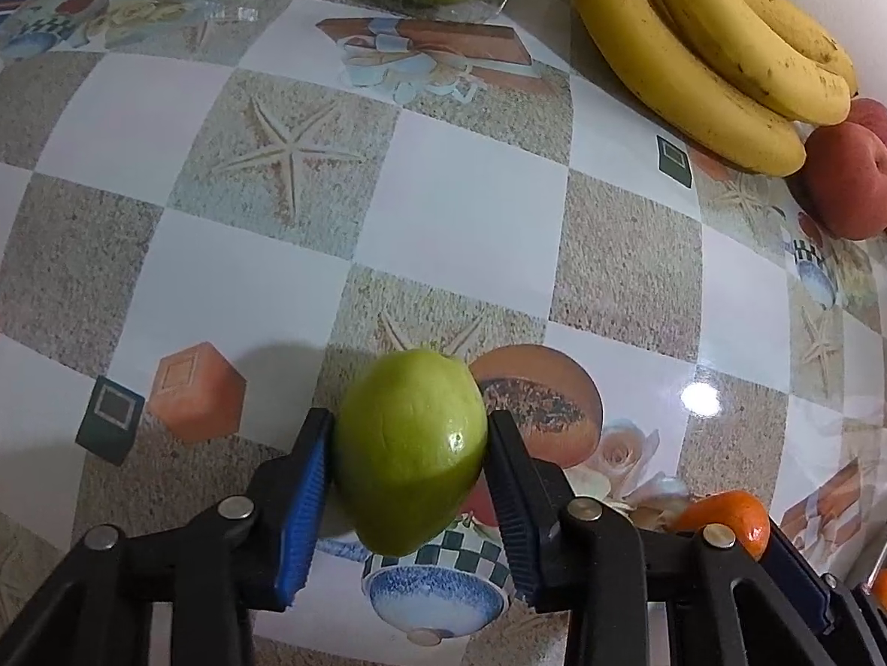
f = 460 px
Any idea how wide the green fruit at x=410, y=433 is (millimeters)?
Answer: 35 mm
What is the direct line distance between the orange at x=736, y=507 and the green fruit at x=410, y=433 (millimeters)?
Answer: 114 mm
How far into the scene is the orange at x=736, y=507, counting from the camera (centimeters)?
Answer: 11.0 cm
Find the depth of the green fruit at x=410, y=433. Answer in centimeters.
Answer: 9.6 cm
